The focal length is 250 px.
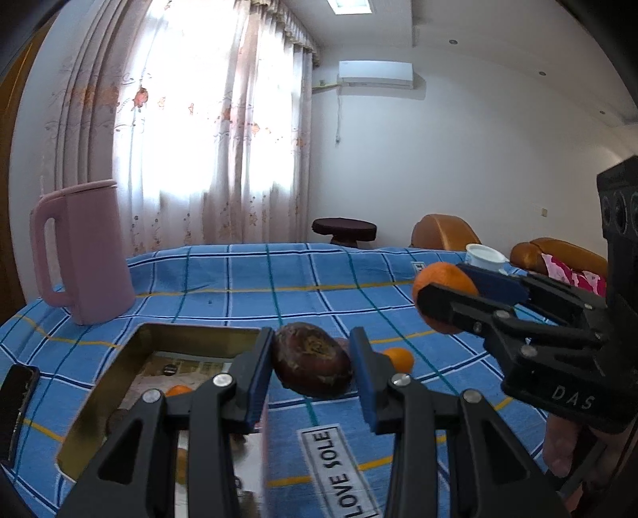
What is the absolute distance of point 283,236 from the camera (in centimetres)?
222.6

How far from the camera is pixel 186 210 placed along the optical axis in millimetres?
1124

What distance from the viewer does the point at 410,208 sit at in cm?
237.3

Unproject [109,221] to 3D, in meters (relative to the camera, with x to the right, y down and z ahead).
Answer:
(-0.309, -0.078, 0.271)

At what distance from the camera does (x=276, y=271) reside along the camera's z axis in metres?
0.437

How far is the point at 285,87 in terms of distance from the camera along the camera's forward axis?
1.725 meters

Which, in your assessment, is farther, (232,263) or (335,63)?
(335,63)

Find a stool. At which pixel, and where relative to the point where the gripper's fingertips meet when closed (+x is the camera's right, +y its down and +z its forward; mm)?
(343, 231), offset (277, -392, 1971)

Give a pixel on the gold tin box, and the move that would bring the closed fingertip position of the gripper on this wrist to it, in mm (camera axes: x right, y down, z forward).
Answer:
(120, 358), offset (-182, 47, 38)

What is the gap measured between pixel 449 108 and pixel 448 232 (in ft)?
5.652

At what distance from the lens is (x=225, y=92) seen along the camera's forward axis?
3.495ft

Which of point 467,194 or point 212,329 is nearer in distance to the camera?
point 212,329

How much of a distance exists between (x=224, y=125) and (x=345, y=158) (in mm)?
1567

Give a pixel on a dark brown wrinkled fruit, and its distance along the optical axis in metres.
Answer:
[313,363], 0.098 metres

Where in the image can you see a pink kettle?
[84, 254]

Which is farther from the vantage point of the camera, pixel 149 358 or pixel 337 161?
pixel 337 161

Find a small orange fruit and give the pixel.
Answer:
(176, 390)

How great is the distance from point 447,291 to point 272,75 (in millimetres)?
2153

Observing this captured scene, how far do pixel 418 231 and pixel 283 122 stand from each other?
150.6 centimetres

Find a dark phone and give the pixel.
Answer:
(16, 401)

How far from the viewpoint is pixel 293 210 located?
2298mm

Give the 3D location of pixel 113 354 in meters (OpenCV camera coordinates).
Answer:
(-0.243, 0.100, 0.213)

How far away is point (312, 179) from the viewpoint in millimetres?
2577
